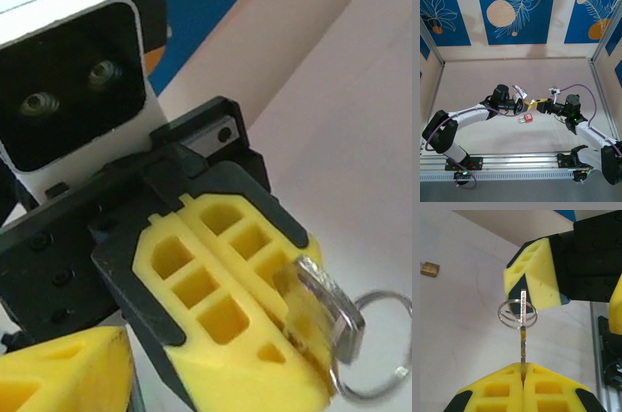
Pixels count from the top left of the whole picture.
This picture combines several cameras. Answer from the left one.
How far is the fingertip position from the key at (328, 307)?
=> 13 millimetres
